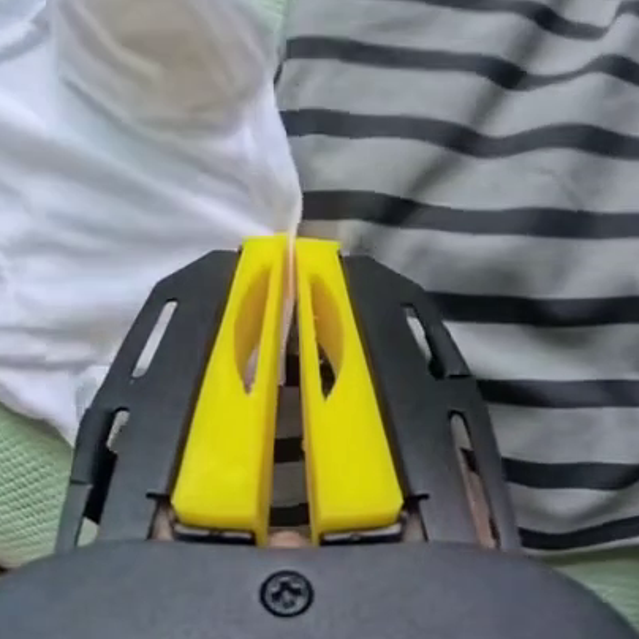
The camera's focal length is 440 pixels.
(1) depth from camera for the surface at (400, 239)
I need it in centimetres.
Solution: Estimated at 16.1 cm.
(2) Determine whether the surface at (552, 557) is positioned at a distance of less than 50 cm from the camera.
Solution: Yes.
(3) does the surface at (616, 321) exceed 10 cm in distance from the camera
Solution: Yes.
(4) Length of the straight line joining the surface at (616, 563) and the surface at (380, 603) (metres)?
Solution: Close to 0.215 m.
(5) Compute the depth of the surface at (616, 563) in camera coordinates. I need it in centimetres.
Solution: Roughly 18.0 cm.
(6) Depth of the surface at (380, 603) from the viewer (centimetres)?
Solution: The depth is 4.9 cm.
